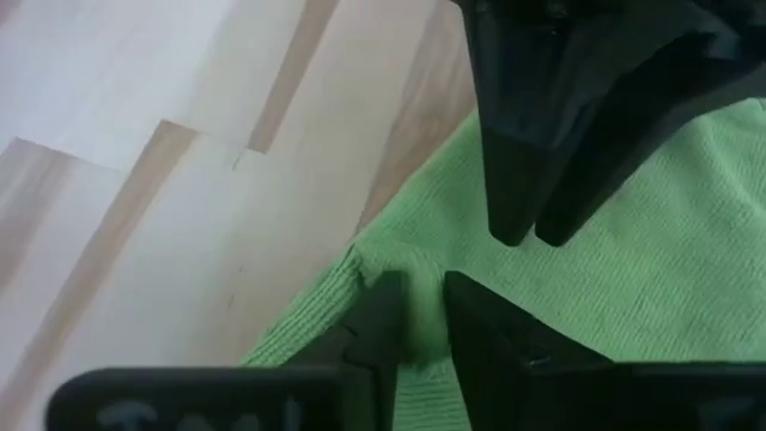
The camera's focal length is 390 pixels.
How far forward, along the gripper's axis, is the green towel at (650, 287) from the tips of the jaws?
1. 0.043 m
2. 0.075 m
1. 0.043 m
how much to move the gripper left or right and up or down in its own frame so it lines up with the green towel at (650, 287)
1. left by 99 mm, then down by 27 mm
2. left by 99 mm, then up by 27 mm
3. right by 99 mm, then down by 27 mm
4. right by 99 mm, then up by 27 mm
3. right by 99 mm, then down by 27 mm
